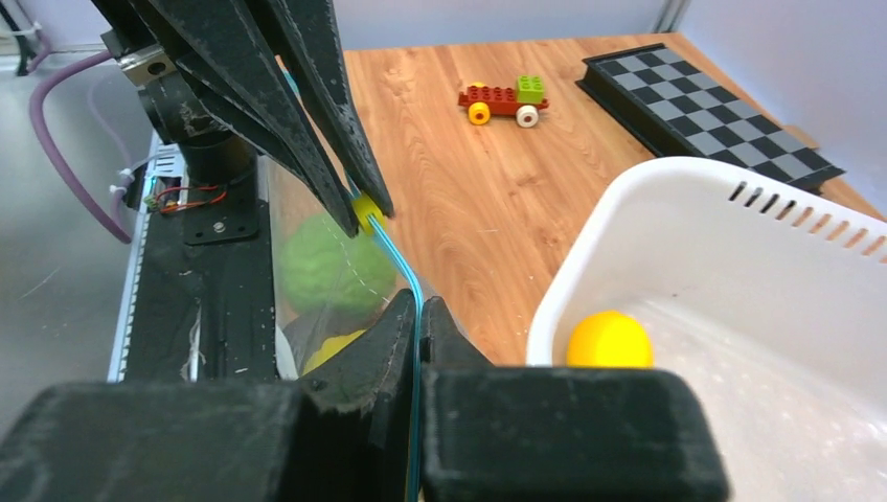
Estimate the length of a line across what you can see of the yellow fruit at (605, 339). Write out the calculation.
Physical size: about 5.9 cm
Edge pixels: (570, 339), (649, 339)
Size in the image = 649 - 570 = 79 px
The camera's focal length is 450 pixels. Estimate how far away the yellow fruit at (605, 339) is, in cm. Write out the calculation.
Depth = focal length * physical size / size in the image = 450 * 5.9 / 79 = 33.6 cm
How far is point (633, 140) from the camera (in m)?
0.599
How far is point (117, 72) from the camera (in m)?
0.604
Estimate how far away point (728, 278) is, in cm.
38.7
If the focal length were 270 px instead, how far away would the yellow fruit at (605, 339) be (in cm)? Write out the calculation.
Depth = focal length * physical size / size in the image = 270 * 5.9 / 79 = 20.2 cm
